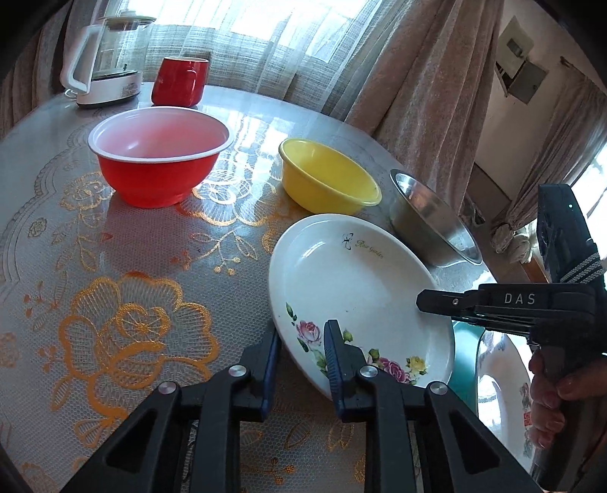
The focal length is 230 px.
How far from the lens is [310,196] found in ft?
0.66

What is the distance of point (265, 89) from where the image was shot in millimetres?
693

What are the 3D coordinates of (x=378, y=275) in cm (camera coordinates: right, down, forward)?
(6.7, 1.0, 19.5)

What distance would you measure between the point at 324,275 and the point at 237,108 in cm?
38.7

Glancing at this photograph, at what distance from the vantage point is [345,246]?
189 millimetres

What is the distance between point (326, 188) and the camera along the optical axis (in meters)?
0.19

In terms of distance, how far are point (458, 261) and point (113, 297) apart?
33.2cm

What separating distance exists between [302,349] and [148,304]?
86 mm

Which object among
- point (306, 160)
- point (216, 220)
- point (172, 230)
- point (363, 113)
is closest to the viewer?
point (172, 230)

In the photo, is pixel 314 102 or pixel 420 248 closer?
pixel 420 248

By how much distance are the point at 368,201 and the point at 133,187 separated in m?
0.19

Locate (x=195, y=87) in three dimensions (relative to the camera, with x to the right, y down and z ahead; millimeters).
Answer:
(-164, -275, 255)

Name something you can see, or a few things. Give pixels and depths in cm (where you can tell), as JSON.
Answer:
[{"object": "red bowl", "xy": [159, 167], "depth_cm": 10.8}, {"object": "yellow bowl", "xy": [330, 178], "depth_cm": 26.6}, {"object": "round table", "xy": [114, 284], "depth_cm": 10.2}, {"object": "red mug", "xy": [180, 82], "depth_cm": 23.0}, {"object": "glass kettle", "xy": [110, 56]}]

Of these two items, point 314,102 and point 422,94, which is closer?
point 422,94

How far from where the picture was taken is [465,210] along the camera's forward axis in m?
1.69

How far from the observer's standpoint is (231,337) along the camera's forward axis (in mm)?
119

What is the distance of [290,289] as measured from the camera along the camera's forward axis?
0.14 m

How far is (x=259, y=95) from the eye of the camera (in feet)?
1.64
